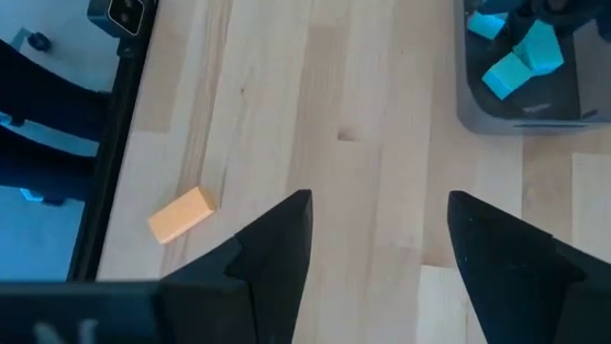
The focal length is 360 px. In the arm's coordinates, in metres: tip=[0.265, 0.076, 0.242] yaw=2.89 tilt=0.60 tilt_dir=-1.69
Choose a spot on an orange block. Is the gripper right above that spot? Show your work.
Orange block: pixel (192, 207)
Spot straight below the gripper: (378, 222)
Error right in the picture ≈ -0.189 m
Error up in the picture ≈ 0.013 m
Picture right, in the arm's axes = (cos(yaw), sin(yaw)) = (cos(2.89), sin(2.89)) = (-0.969, 0.249)
Picture up, in the arm's axes = (-sin(yaw), cos(yaw)) = (-0.249, -0.969)
Move = error right · picture right + error up · picture up = -0.189 · (-0.969, 0.249) + 0.013 · (-0.249, -0.969) = (0.180, -0.060) m
New position = tip + move = (0.265, 0.076) + (0.180, -0.060) = (0.445, 0.016) m
Distance to move = √(0.180² + (-0.060)²) = 0.190 m
Lined up (within 0.02 m)? 0.190 ≥ 0.02, so no
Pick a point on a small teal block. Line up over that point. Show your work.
Small teal block: pixel (510, 74)
Spot straight below the gripper: (378, 222)
Error right in the picture ≈ 0.130 m
Error up in the picture ≈ 0.141 m
Picture right, in the arm's axes = (cos(yaw), sin(yaw)) = (cos(2.89), sin(2.89)) = (-0.969, 0.249)
Picture up, in the arm's axes = (-sin(yaw), cos(yaw)) = (-0.249, -0.969)
Move = error right · picture right + error up · picture up = 0.130 · (-0.969, 0.249) + 0.141 · (-0.249, -0.969) = (-0.161, -0.104) m
New position = tip + move = (0.265, 0.076) + (-0.161, -0.104) = (0.104, -0.028) m
Distance to move = √((-0.161)² + (-0.104)²) = 0.192 m
Lined up already (within 0.02 m)? 0.192 ≥ 0.02, so no
